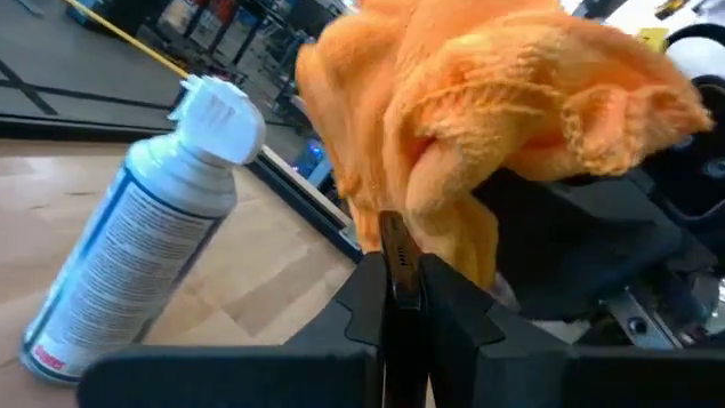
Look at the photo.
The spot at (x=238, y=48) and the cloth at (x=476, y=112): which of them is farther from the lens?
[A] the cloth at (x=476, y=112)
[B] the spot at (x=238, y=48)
[B] the spot at (x=238, y=48)
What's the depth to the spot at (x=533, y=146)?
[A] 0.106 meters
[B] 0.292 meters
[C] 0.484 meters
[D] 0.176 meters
[A] 0.106 meters
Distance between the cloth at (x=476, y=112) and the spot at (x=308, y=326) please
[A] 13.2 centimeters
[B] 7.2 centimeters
[B] 7.2 centimeters
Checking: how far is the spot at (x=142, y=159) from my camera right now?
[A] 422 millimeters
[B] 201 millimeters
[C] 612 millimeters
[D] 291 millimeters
[B] 201 millimeters
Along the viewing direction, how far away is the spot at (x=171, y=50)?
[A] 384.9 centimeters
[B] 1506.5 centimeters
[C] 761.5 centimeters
[A] 384.9 centimeters
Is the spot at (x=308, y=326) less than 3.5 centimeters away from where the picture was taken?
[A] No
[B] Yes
[A] No
